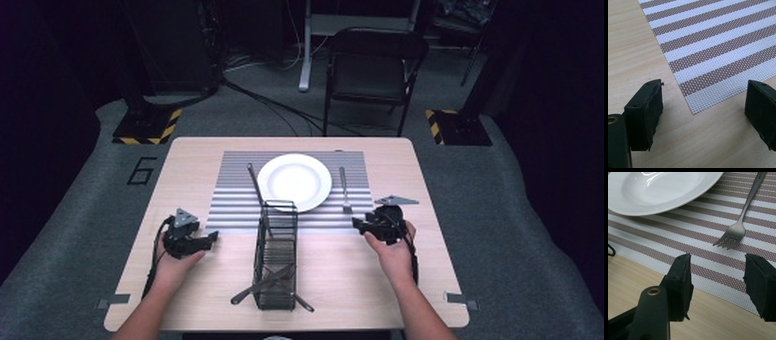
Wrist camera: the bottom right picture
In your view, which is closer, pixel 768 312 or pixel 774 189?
pixel 768 312

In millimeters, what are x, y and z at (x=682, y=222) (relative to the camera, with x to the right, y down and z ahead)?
(-14, -50, 226)

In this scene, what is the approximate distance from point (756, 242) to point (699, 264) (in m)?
0.073

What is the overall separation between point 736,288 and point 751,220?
9.6cm

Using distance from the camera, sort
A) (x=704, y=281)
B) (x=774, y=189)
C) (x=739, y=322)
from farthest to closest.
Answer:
(x=774, y=189) > (x=704, y=281) > (x=739, y=322)

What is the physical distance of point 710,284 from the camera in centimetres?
16.6

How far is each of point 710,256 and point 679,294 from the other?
0.383 feet

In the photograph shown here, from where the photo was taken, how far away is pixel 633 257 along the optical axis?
21.4 centimetres

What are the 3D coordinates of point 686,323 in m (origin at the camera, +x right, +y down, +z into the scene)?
(-0.005, 0.067, 0.152)

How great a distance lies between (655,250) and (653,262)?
0.060 ft

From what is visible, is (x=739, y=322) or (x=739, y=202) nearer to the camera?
(x=739, y=322)

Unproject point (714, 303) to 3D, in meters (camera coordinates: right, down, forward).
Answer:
(0.023, 0.048, 0.154)

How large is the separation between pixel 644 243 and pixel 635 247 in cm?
1.5

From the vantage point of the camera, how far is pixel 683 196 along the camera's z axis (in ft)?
0.710

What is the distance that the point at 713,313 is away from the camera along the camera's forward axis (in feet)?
0.490

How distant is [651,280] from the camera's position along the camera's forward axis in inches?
7.37

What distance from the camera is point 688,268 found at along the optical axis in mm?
89

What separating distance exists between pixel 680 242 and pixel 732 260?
0.073 meters

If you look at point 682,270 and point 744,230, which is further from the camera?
point 744,230

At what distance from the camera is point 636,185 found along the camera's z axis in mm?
289

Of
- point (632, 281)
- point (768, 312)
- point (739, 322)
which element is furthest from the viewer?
point (632, 281)

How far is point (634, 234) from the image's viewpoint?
23.7cm

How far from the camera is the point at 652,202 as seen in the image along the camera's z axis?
254 mm
